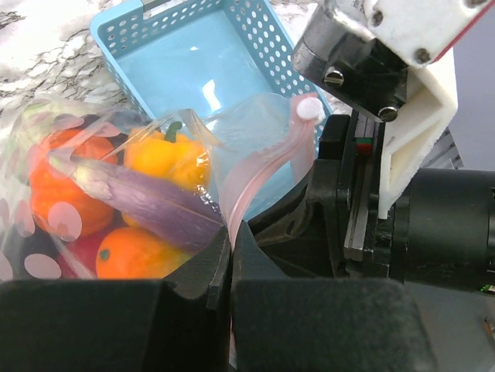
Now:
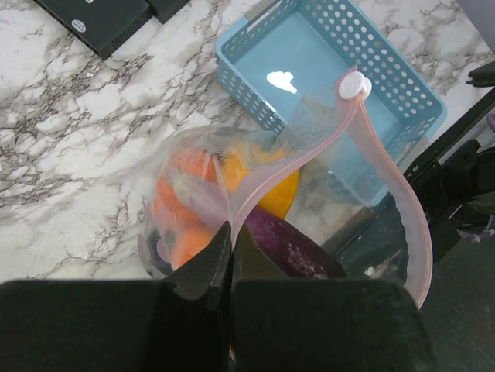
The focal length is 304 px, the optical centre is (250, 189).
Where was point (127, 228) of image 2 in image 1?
out of view
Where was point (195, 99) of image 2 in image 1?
[74, 84]
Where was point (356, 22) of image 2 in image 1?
[277, 37]
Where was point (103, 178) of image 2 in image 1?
out of view
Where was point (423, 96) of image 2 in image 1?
hidden
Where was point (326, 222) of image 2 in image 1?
hidden
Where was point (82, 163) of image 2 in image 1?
out of view
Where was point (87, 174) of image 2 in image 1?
out of view
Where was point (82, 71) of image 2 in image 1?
out of view
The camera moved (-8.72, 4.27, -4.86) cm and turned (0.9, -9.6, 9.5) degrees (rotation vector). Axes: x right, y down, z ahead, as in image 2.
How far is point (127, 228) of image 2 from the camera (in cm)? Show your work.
In image 1: out of view, so can't triangulate
Estimated depth ≈ 40.7 cm
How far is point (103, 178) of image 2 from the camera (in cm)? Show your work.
In image 1: out of view, so can't triangulate
Estimated depth ≈ 40.8 cm
